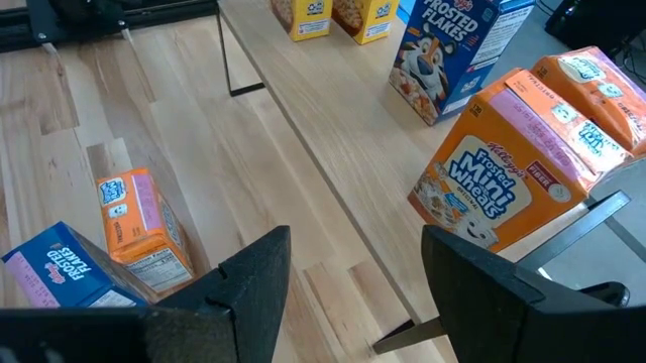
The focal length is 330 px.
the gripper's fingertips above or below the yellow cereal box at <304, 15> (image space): Below
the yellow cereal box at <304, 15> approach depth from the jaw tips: 278 millimeters
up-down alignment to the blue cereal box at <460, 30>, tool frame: Up: 76 millimeters
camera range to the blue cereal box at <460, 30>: 245 millimeters
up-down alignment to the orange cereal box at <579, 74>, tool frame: Up: 48 millimeters
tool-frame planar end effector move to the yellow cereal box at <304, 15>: Left: 37 millimeters / up: 98 millimeters
